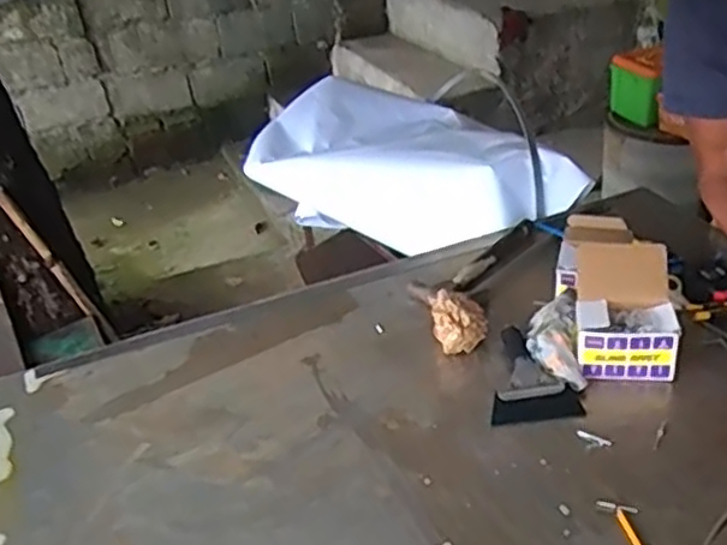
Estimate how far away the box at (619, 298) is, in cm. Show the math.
Edge pixels: (618, 217), (618, 380)
True size ≈ 24.6 cm
Size in pixels = 380 − 217 = 163 px
Focal length ≈ 790 px
Distance from the camera = focal length × true size / size in pixels = 790 × 24.6 / 163 = 119.2 cm
